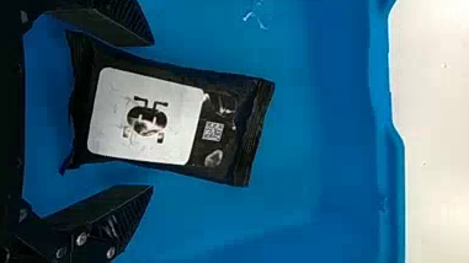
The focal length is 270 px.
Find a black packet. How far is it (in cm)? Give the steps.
Position in the image: (166, 117)
Edge pixels: (70, 102), (264, 117)
Span in pixels = √((264 − 70)² + (117 − 102)²) = 195 px
Physical span ≈ 13.1 cm
Depth = focal length × physical span / span in pixels = 270 × 13.1 / 195 = 18.1 cm
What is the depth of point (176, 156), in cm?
18.5
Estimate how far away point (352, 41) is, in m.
0.17
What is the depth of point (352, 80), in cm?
18.2
